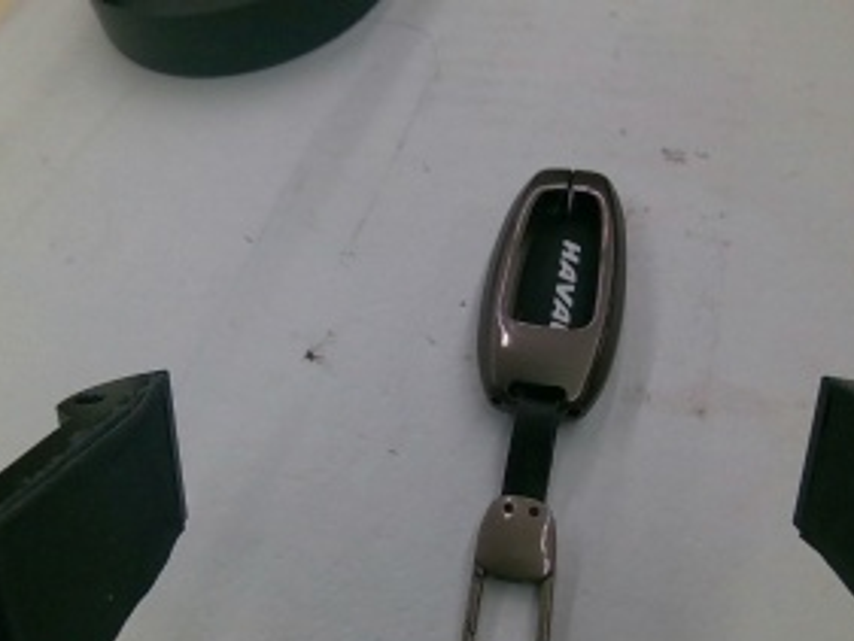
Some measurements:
Question: Does the glossy bronze-grey oval key fob at [554, 284] stretch wider than 0.06 m? Return a boolean.
Answer: False

